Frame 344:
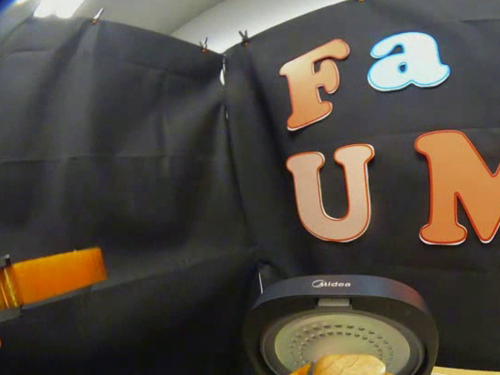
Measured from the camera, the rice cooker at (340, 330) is 26.1 centimetres away.
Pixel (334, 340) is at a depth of 26.8 centimetres.
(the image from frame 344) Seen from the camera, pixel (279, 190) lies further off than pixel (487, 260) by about 56.5 centimetres.
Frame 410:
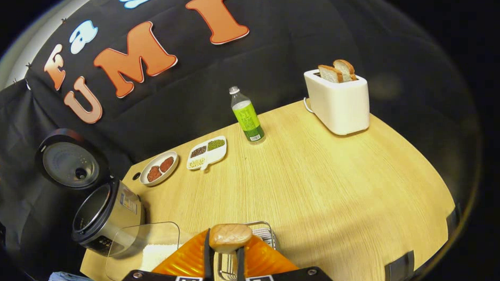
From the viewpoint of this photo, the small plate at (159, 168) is 65.1 centimetres away.
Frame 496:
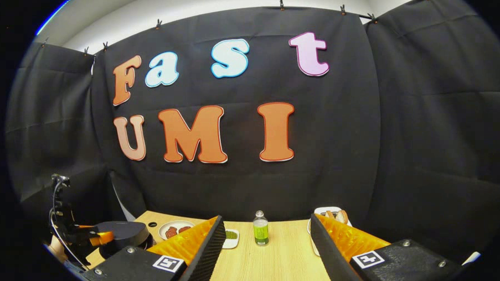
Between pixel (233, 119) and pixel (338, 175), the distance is 61.3 centimetres.
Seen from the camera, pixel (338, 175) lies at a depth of 80.2 centimetres.
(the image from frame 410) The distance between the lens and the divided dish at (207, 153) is 59.8 centimetres.
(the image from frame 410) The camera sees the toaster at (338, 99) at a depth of 34.3 centimetres.
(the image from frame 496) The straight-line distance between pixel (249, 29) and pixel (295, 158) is 79.2 centimetres.
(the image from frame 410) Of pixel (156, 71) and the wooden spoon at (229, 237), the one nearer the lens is the wooden spoon at (229, 237).
